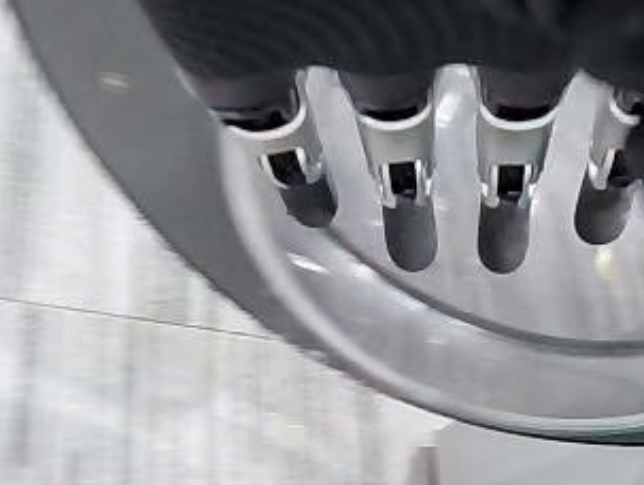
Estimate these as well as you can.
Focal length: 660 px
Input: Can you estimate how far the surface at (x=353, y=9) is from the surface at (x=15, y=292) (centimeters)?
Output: That's roughly 60 centimeters.
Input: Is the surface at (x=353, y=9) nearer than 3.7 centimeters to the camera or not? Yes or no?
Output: no
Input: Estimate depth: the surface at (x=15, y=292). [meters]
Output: Looks like 0.63 meters.
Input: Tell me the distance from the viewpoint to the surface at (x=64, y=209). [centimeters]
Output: About 69 centimeters from the camera.
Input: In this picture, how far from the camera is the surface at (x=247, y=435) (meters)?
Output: Close to 0.63 meters.
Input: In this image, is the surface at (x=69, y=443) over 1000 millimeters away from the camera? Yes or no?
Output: no
